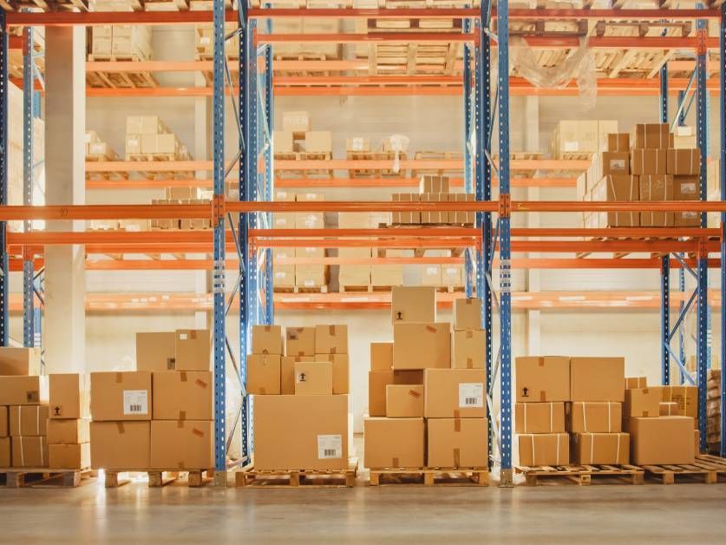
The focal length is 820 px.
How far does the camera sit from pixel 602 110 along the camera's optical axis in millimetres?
15504

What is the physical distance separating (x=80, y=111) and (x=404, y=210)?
4241 millimetres

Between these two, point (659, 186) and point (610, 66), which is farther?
point (610, 66)

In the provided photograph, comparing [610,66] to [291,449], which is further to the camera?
[610,66]

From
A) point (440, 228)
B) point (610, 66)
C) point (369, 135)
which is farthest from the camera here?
point (369, 135)

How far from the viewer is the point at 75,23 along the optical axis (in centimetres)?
898

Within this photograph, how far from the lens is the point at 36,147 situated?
10996 millimetres

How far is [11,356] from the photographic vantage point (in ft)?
28.6

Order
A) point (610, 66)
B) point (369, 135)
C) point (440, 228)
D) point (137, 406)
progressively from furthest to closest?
point (369, 135) > point (610, 66) > point (440, 228) > point (137, 406)

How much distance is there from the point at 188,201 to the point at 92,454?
14.6ft

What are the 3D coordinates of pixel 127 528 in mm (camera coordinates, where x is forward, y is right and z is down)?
(6214, -1786, 1941)

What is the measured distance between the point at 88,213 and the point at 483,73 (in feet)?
14.6

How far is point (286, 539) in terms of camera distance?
5784 mm

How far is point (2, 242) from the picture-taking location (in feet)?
30.8

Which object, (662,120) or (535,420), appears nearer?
(535,420)

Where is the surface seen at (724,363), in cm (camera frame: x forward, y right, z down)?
(919, 406, 102)

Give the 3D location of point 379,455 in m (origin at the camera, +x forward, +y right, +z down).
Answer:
(8.08, 0.16, 1.80)

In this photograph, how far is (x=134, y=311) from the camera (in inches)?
597

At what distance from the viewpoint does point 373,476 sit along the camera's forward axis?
8055 mm

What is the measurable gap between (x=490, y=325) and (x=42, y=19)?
603 centimetres

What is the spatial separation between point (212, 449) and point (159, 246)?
3.26 meters

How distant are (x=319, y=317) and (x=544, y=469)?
7.70m

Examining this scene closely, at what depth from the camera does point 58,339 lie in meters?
9.42
